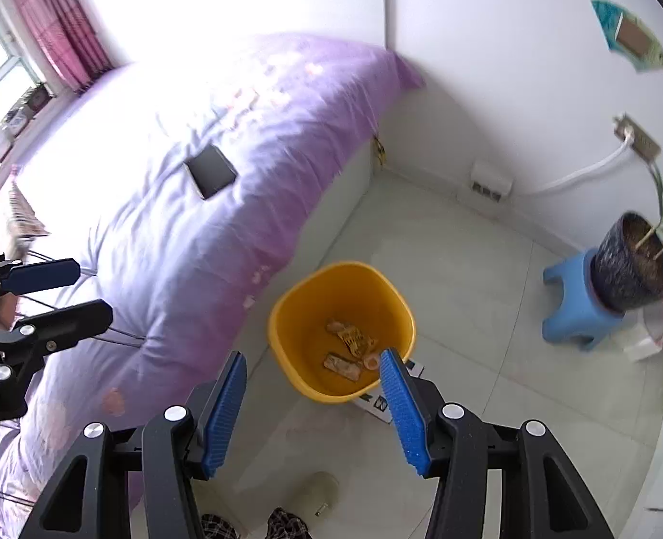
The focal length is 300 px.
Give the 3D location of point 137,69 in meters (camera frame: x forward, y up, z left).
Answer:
(1.007, 1.054, 0.972)

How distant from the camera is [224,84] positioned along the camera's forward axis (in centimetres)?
67.7

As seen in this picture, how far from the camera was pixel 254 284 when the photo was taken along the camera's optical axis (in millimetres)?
505

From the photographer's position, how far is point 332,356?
0.651m

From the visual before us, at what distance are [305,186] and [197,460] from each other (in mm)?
519

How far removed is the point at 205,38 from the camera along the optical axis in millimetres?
842

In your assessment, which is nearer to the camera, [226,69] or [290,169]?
[290,169]

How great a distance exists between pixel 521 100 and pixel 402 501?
43.94 inches

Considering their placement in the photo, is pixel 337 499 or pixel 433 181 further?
pixel 433 181

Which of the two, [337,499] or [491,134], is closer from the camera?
[337,499]

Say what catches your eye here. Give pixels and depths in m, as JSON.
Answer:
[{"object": "floor", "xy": [484, 301], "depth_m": 0.836}, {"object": "yellow bin", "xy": [288, 311], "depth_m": 0.514}]

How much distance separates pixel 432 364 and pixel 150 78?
1.505m

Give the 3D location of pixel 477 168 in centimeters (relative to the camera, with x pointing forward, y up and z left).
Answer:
(83.8, 33.2, -47.6)

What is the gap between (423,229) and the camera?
38.10 inches

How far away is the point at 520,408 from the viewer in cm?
67.3

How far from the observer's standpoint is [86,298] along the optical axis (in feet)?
1.395

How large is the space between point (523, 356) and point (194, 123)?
1.127 meters

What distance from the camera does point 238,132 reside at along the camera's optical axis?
0.540 meters
